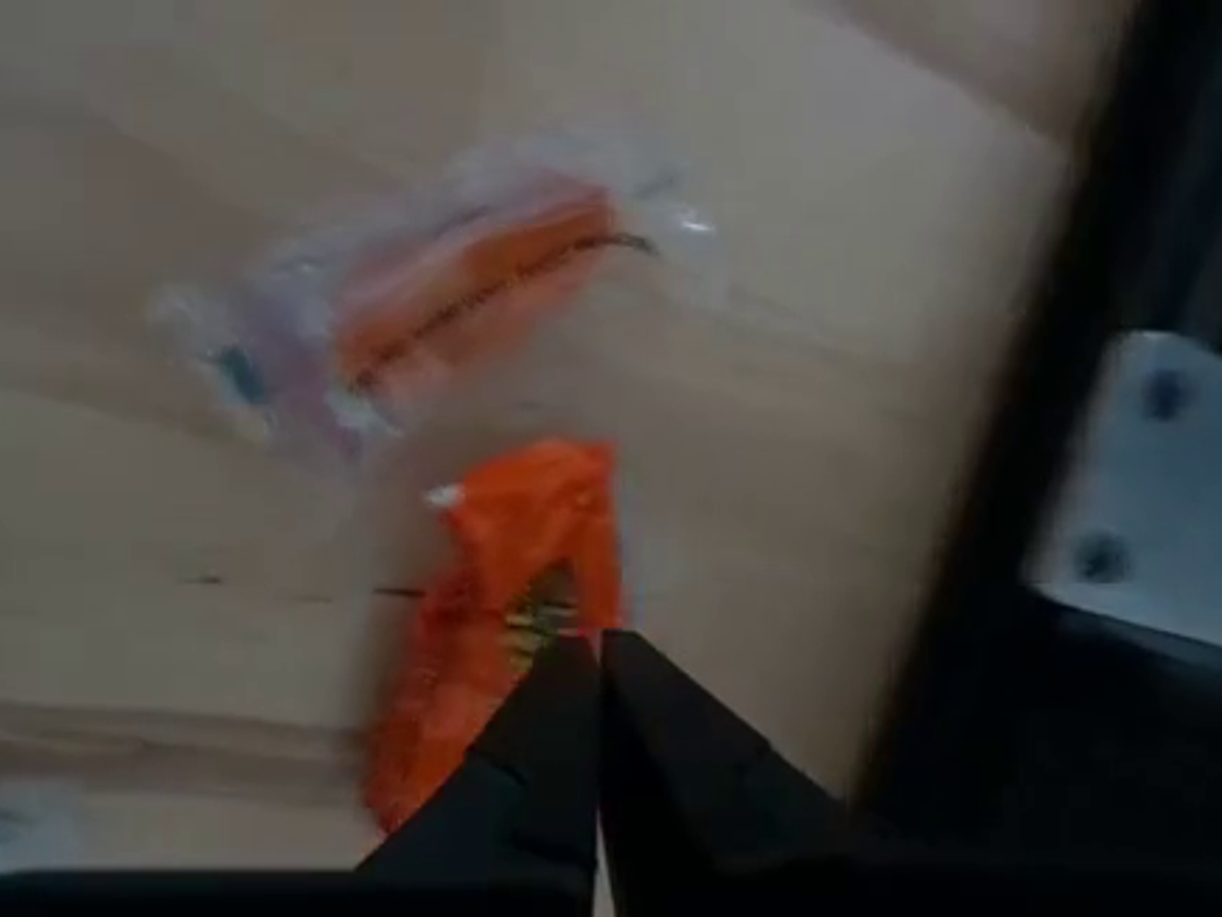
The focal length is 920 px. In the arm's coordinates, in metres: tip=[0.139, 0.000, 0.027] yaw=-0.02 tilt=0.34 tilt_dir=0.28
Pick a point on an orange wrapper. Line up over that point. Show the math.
Orange wrapper: at (528, 590)
Going straight down, the gripper lands at: (484, 564)
Error right in the picture ≈ 0.008 m
Error up in the picture ≈ -0.005 m
Picture right, in the arm's axes = (cos(yaw), sin(yaw)) = (cos(-0.02), sin(-0.02)) = (1.000, -0.020)
Picture up, in the arm's axes = (-sin(yaw), cos(yaw)) = (0.020, 1.000)
Move = error right × picture right + error up × picture up = 0.008 × (1.000, -0.020) + (-0.005) × (0.020, 1.000) = (0.008, -0.005) m
New position = tip + move = (0.139, 0.000) + (0.008, -0.005) = (0.147, -0.005) m
Length of the move = √(0.008² + (-0.005)²) = 0.009 m
Lined up already (within 0.02 m)? 0.009 < 0.02, so yes
